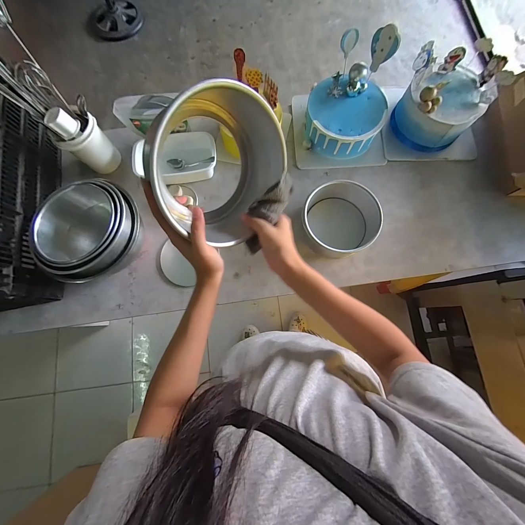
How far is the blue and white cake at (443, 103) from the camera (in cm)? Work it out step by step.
Endpoints: (463, 47), (417, 150)
Actual span ≈ 31.0 cm
Apparent span = √((463 - 417)² + (150 - 47)²) = 113 px
Focal length ≈ 240 px
Depth = focal length × actual span / apparent span = 240 × 31.0 / 113 = 65.8 cm
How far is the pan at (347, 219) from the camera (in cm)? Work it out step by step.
Endpoints: (301, 219), (383, 219)
Actual span ≈ 21.2 cm
Apparent span = 383 - 301 = 82 px
Depth = focal length × actual span / apparent span = 240 × 21.2 / 82 = 62.0 cm
